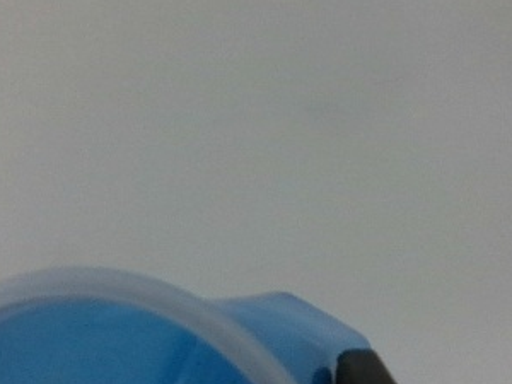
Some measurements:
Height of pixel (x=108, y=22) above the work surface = 0.0 inches.
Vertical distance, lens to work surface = 11.4 inches.
